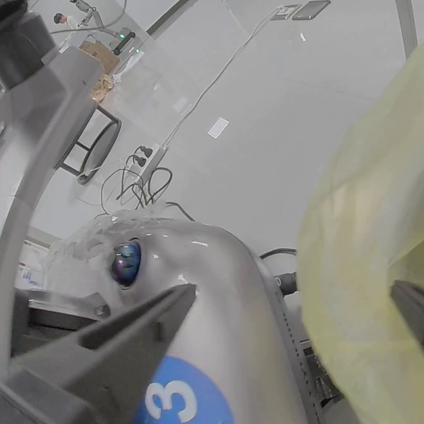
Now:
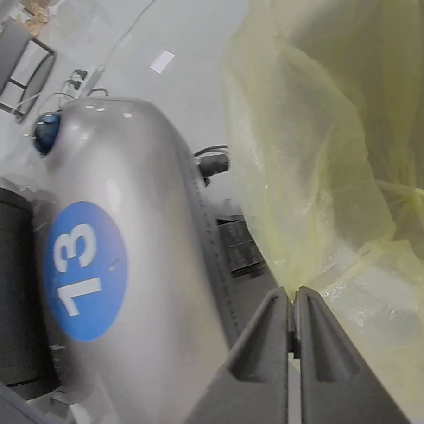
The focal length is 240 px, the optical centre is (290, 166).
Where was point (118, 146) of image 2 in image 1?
[212, 299]
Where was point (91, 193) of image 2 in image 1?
[186, 350]
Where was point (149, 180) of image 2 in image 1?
[251, 342]
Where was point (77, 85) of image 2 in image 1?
[142, 161]
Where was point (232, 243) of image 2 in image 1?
[318, 375]
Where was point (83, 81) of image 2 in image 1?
[148, 158]
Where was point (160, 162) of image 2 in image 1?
[260, 320]
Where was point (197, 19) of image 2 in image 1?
[259, 103]
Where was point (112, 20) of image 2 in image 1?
[174, 96]
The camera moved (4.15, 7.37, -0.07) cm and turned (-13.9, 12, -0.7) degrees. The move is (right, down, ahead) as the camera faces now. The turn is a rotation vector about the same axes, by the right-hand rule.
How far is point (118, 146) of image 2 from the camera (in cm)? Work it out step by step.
In image 1: (212, 299)
Lens distortion: too large to triangulate
Estimated depth ≈ 16.4 cm
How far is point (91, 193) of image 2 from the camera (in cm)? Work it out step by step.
In image 1: (186, 350)
Lens distortion: too large to triangulate
Estimated depth ≈ 14.4 cm
